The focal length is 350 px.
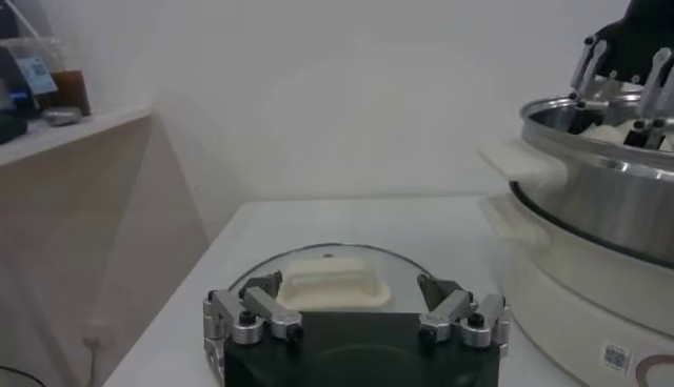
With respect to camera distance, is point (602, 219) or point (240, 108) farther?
point (240, 108)

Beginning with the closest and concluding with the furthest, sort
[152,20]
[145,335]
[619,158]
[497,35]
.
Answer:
[619,158]
[145,335]
[497,35]
[152,20]

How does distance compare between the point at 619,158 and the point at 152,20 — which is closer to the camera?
the point at 619,158

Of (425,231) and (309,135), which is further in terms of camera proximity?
(309,135)

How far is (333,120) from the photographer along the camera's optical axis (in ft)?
2.110

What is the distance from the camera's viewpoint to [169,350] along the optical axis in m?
0.386

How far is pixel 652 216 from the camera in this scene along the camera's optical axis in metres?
0.222

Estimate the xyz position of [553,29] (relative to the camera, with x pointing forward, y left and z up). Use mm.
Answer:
(549, -344, 265)

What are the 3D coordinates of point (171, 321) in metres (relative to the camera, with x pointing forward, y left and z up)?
(0.426, 0.208, -0.156)

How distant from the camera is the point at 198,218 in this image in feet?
2.482

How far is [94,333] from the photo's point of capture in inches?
36.69

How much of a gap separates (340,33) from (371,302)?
17.34 inches

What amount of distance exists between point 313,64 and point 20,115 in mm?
498

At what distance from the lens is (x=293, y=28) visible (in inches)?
23.11

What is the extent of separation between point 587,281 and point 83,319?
3.661 feet

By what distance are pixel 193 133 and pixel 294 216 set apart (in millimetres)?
263

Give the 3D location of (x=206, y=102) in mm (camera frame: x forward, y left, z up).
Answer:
(653, 250, 175)

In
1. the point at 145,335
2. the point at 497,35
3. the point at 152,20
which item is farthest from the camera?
the point at 152,20

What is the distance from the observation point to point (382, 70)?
0.600 meters

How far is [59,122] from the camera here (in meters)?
0.520

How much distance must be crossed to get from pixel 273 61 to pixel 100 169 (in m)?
0.447

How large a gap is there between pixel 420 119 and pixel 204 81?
0.403 m

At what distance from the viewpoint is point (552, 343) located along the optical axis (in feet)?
1.048
